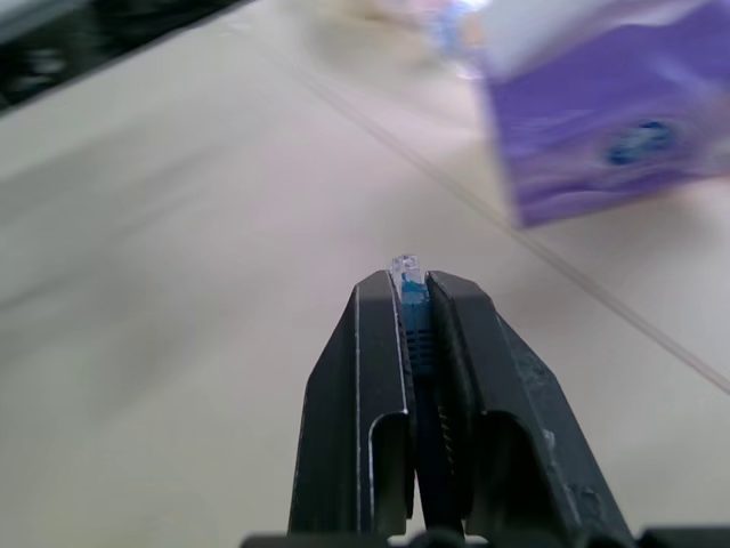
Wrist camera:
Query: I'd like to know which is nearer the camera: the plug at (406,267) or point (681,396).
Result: plug at (406,267)
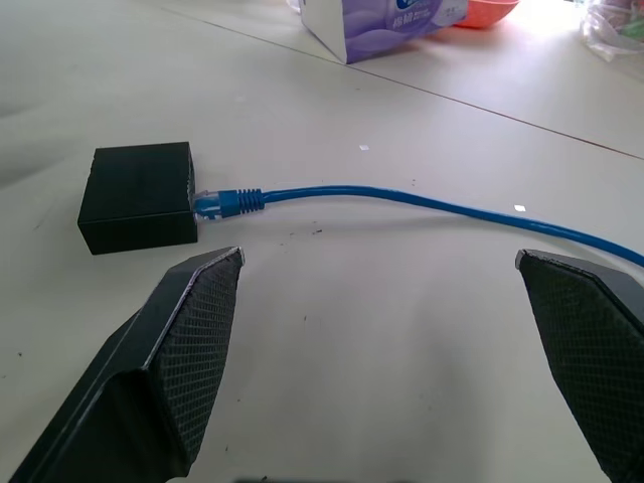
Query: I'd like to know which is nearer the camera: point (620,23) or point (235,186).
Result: point (235,186)
